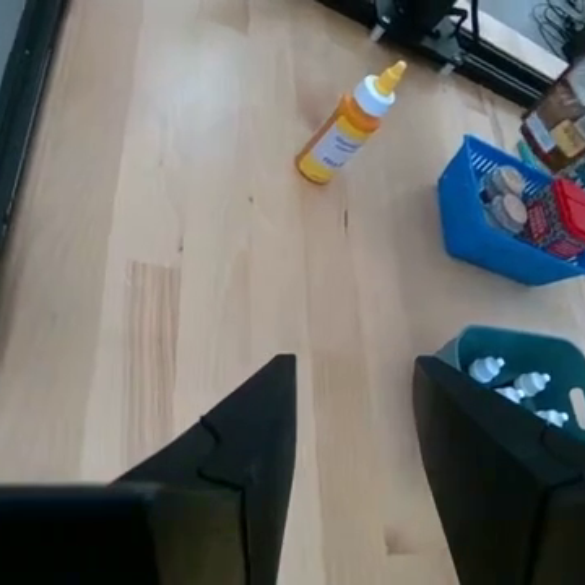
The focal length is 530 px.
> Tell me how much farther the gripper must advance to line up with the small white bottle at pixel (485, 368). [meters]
0.251 m.
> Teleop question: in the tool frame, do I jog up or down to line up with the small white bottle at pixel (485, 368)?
Down.
